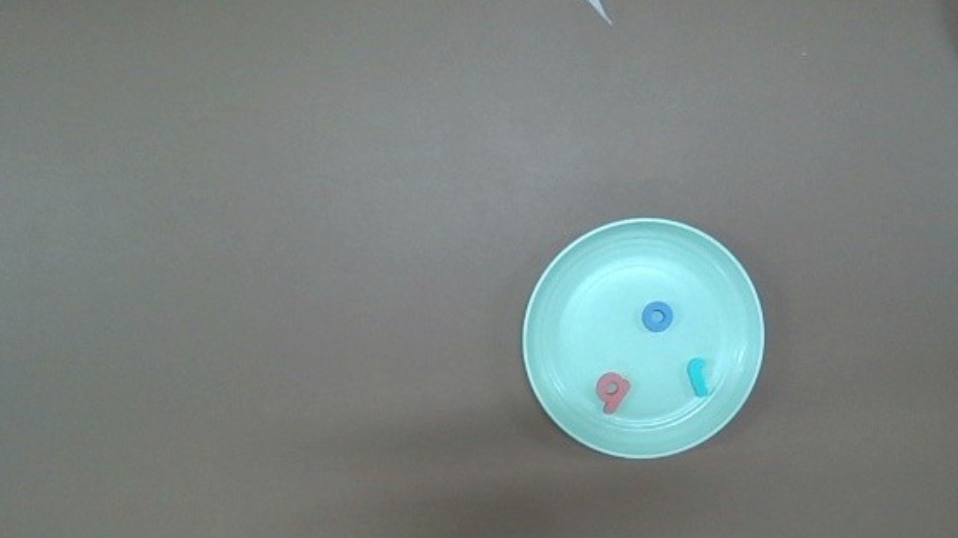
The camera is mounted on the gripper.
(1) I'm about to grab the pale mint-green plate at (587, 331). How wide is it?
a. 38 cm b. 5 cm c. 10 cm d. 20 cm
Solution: d
